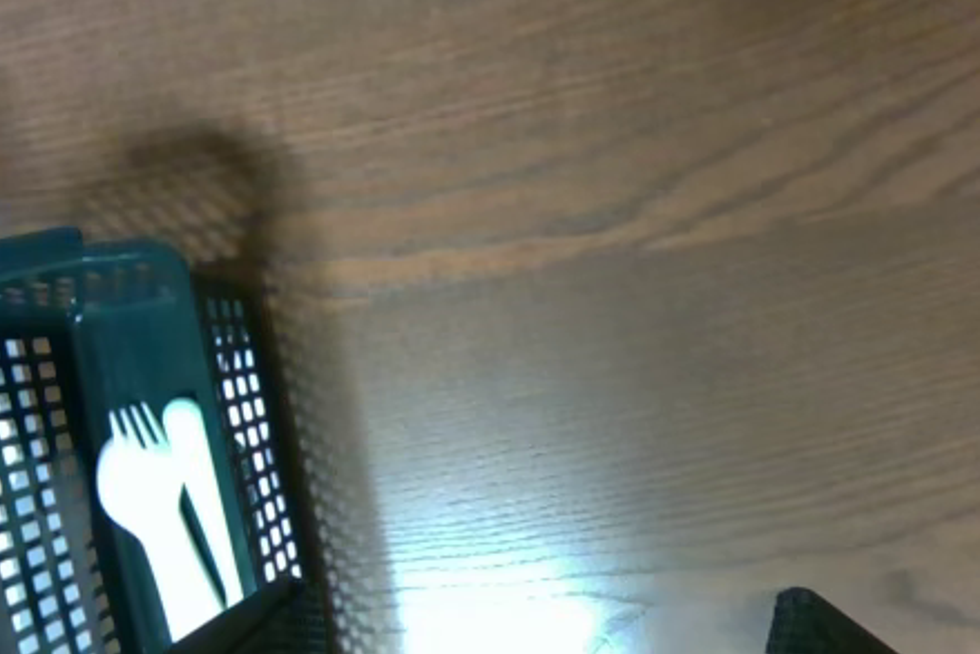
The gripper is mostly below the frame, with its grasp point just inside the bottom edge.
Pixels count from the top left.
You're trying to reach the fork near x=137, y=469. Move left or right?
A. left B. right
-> A
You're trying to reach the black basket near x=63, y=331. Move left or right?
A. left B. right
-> A
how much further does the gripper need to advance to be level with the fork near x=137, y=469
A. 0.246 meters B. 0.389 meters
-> A
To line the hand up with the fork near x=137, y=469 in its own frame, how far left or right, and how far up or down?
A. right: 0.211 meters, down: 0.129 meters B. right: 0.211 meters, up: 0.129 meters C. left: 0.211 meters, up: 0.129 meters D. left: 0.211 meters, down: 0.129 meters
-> D
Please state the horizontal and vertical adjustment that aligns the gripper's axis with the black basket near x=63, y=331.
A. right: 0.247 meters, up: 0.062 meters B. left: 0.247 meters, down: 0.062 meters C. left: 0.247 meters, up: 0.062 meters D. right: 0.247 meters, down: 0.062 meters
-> B
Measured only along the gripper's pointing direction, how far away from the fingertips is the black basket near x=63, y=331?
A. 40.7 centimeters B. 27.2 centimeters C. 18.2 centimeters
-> B
